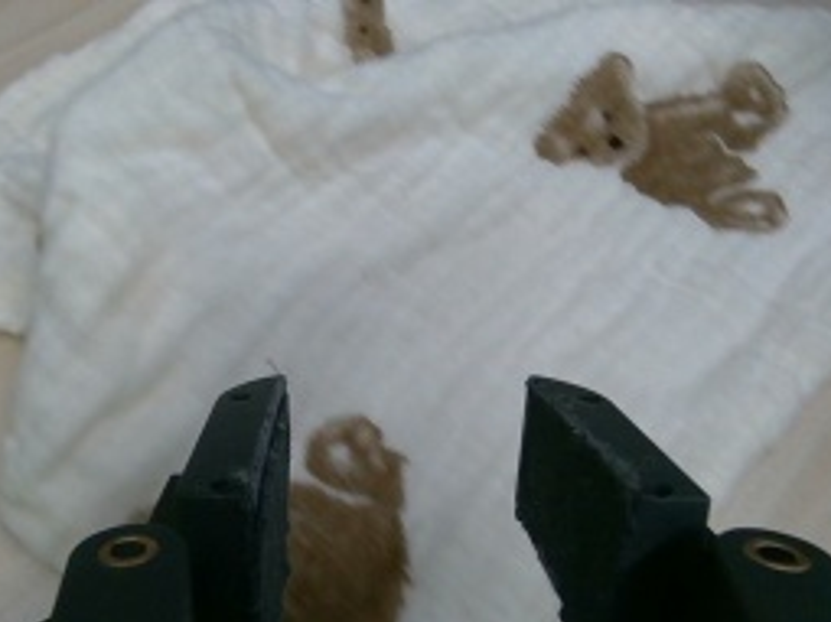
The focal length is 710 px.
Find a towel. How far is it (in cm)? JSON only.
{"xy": [226, 206], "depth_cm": 19.5}
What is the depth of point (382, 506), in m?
0.16
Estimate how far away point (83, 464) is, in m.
0.16
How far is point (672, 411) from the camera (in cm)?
17.6
